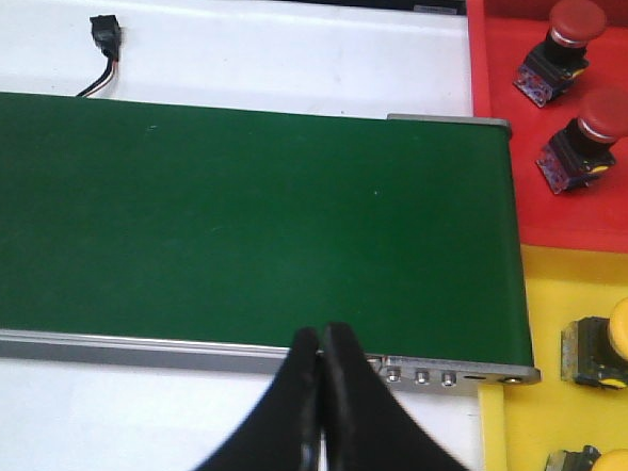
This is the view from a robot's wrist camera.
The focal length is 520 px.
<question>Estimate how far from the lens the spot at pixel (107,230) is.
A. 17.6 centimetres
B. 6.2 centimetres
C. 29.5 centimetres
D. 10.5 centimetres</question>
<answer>C</answer>
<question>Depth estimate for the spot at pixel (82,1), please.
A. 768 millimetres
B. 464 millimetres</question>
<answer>B</answer>
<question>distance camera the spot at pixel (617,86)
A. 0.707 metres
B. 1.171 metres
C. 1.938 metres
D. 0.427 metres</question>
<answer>D</answer>
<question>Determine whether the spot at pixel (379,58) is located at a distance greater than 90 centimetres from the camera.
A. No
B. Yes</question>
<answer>A</answer>
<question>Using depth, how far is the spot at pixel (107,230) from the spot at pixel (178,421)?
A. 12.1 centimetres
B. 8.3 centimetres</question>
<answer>A</answer>
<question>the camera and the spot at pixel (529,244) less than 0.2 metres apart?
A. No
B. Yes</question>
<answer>A</answer>
